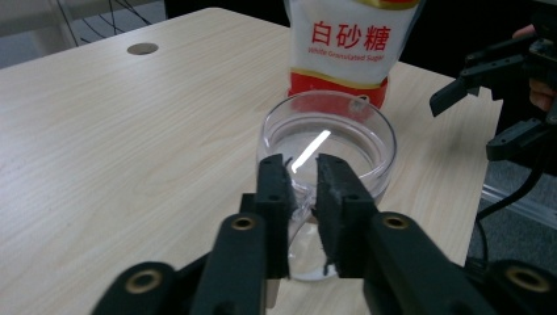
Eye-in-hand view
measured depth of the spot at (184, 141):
312 millimeters
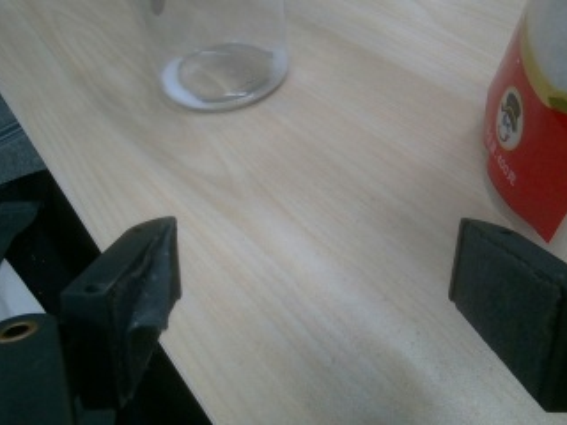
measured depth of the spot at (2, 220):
289 millimeters
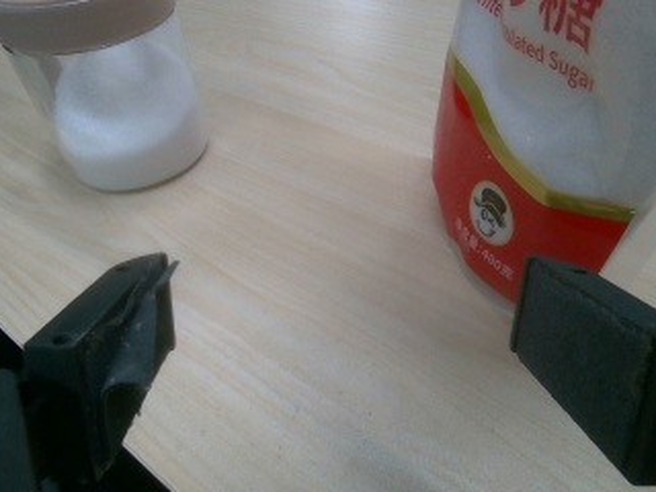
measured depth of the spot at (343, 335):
170 millimeters
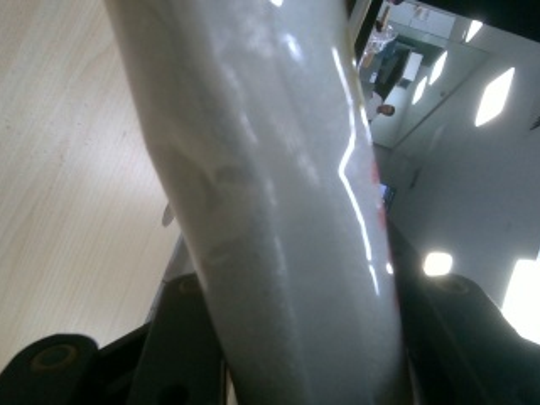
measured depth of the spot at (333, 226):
63 millimeters
